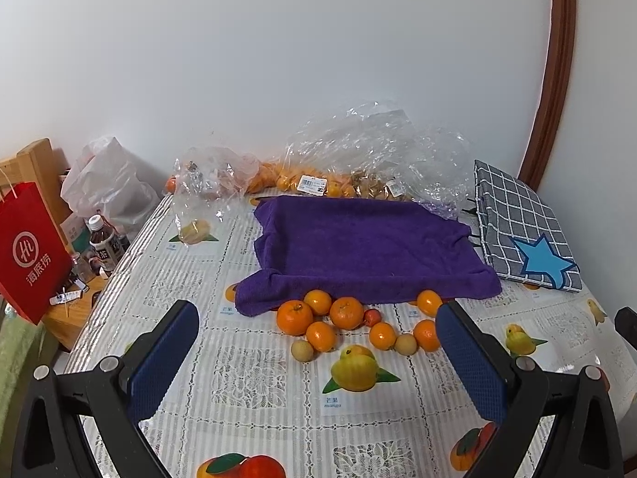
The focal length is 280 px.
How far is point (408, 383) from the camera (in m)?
0.265
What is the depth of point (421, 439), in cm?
20.7
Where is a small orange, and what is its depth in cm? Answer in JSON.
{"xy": [295, 317], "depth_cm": 30.4}
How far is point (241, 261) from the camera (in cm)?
41.6
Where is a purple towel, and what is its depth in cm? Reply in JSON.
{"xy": [369, 250], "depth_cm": 45.5}
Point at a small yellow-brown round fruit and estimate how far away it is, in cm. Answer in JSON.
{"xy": [405, 344], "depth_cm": 29.3}
